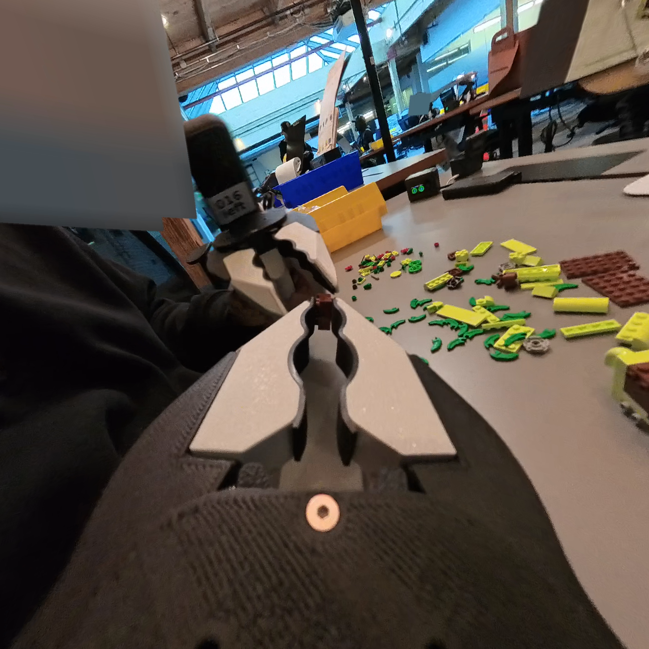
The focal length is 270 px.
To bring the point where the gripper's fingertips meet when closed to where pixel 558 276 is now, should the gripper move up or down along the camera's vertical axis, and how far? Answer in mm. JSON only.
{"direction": "up", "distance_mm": 33}

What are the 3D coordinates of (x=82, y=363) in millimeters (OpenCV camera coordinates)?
(-188, 31, 212)

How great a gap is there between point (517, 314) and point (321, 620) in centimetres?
27.2

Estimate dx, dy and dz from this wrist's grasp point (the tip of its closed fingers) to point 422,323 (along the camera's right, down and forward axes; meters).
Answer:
(0.104, 0.014, 0.137)

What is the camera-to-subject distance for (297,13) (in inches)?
185.65

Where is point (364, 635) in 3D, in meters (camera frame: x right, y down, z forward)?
(0.006, 0.043, 0.037)

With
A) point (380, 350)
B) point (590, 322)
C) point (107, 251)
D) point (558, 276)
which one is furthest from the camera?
point (107, 251)

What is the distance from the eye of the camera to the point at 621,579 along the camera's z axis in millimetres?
108

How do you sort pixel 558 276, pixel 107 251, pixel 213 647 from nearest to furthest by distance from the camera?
pixel 213 647 → pixel 558 276 → pixel 107 251

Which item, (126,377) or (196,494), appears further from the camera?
(126,377)

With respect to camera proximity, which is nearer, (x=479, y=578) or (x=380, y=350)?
(x=479, y=578)

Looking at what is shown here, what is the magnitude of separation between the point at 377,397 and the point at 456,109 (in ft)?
9.03

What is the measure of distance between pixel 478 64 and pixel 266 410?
708.3 centimetres

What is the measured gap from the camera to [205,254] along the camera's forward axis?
3.722ft

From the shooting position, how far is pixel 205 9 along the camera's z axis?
12.428 feet

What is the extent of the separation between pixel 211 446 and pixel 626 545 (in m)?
0.17

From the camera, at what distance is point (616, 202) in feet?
1.11

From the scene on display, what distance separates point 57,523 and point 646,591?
0.26 m

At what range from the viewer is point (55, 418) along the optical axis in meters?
0.17

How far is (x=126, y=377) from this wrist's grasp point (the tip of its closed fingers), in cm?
20.7

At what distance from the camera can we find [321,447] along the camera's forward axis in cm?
21.2

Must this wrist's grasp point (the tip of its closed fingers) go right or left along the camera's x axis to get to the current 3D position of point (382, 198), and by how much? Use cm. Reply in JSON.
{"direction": "right", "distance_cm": 12.8}

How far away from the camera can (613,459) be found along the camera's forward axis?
139mm

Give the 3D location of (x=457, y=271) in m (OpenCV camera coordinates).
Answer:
(0.167, -0.067, 0.341)

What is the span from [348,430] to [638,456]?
167 mm

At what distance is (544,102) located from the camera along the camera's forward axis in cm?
157.9
